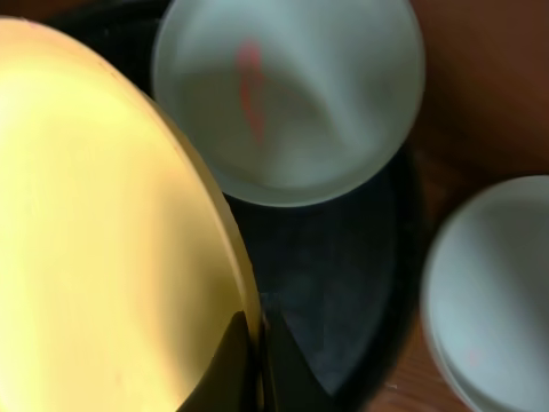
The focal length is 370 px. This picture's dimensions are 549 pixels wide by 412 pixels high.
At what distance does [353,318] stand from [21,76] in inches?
9.69

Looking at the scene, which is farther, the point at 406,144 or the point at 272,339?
the point at 406,144

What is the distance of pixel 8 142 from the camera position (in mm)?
129

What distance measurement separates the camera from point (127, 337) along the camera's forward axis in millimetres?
121

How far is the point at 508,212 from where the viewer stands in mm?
297

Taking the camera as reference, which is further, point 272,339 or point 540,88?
point 540,88

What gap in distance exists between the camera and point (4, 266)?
0.143 m

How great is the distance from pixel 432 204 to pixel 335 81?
0.402ft

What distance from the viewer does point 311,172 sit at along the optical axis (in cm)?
28.3

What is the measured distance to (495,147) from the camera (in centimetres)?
31.5

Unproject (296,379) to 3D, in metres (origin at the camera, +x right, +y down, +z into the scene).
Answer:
(0.004, 0.029, 0.062)

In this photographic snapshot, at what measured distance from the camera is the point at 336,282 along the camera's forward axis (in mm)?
278

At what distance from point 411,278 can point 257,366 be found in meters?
0.229

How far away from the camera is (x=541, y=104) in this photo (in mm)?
326

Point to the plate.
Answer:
(46, 218)

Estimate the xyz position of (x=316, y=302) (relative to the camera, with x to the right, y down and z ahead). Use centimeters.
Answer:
(3.0, 7.1, 27.4)

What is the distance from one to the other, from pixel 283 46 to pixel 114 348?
9.49 inches

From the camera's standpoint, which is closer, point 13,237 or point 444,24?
point 13,237
